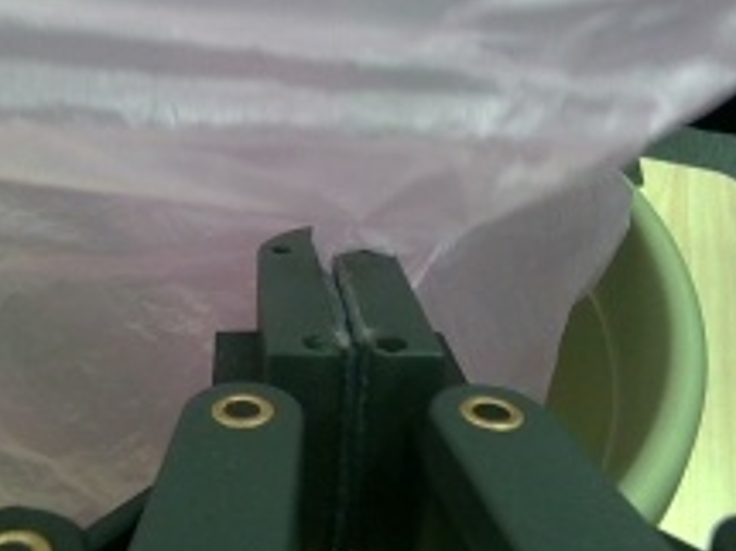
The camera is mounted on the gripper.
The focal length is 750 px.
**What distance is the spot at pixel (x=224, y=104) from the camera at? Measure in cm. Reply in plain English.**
The depth of the spot at pixel (x=224, y=104) is 12.8 centimeters.

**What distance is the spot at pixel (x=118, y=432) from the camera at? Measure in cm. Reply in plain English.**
The depth of the spot at pixel (x=118, y=432) is 14.2 centimeters.

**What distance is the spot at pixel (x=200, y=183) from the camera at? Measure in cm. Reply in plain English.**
The depth of the spot at pixel (x=200, y=183) is 12.5 centimeters.

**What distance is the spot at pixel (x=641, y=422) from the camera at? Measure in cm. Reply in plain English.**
The depth of the spot at pixel (x=641, y=422) is 17.8 centimeters.

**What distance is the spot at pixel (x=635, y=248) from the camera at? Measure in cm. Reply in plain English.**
The depth of the spot at pixel (x=635, y=248) is 21.6 centimeters.

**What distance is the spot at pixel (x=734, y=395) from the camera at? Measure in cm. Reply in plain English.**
The depth of the spot at pixel (x=734, y=395) is 43.8 centimeters.

